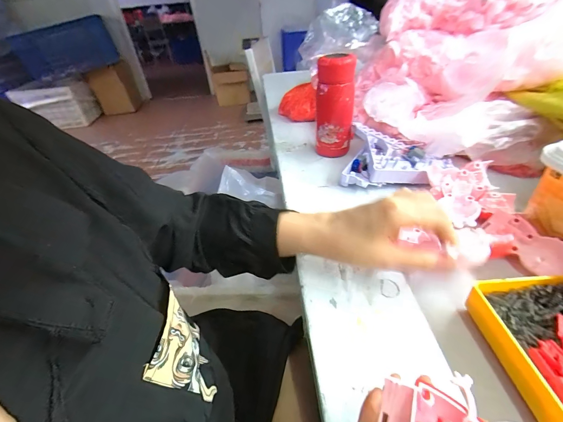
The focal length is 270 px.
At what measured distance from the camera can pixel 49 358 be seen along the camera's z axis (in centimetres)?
14.7

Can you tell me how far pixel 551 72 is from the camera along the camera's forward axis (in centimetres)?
41.8

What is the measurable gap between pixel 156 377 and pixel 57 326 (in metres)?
0.099

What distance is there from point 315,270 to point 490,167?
37.5cm

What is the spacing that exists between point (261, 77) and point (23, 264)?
1.300 m

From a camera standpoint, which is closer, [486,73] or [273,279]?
[486,73]

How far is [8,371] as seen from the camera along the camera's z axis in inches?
5.30

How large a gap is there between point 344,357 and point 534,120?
1.481 feet

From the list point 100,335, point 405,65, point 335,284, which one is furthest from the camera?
point 405,65

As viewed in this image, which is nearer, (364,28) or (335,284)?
(335,284)

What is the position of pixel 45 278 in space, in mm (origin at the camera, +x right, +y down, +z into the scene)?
(-126, 36, 144)

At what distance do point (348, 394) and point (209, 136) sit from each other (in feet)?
8.868

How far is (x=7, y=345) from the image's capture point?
0.134m

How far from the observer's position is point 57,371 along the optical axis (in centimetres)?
15.0

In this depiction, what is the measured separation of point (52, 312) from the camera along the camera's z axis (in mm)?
142

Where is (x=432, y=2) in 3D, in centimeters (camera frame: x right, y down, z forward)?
(30.3, -41.9, 54.1)

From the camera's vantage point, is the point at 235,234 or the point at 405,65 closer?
the point at 235,234

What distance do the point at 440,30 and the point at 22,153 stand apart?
70.9 cm

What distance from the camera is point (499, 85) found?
0.438 m

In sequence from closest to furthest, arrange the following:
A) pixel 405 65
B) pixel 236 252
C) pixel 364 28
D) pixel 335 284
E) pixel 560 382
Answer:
pixel 560 382
pixel 335 284
pixel 236 252
pixel 405 65
pixel 364 28

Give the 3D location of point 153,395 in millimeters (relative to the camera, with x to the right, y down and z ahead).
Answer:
(-97, 139, 203)

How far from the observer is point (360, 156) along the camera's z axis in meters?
0.480

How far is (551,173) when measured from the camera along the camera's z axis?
0.999 feet
